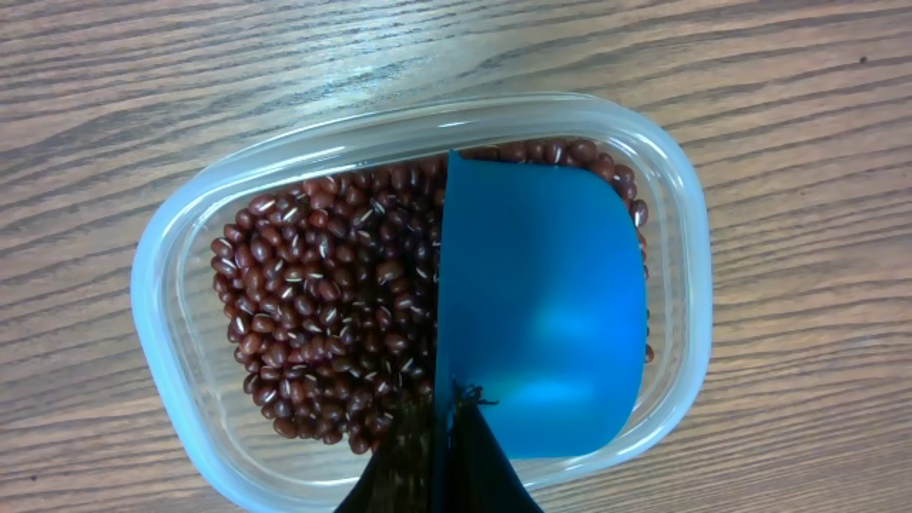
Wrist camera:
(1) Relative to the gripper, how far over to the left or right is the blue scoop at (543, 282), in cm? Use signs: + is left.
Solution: -2.1
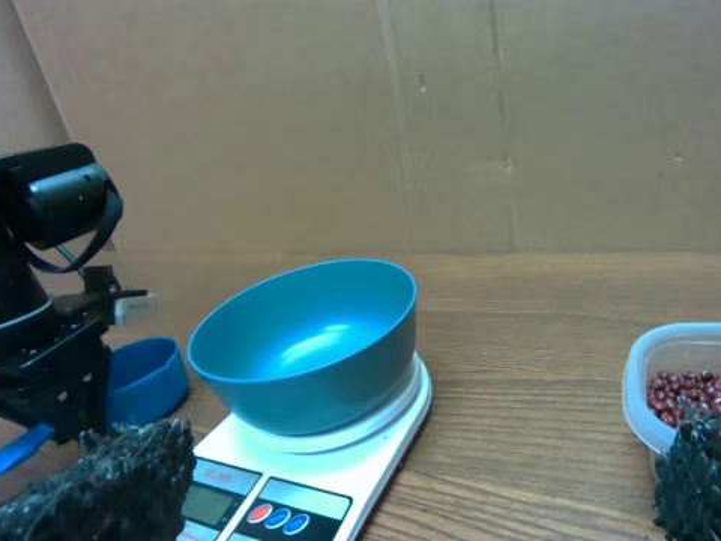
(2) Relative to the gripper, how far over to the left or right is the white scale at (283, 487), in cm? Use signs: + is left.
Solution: +9.9
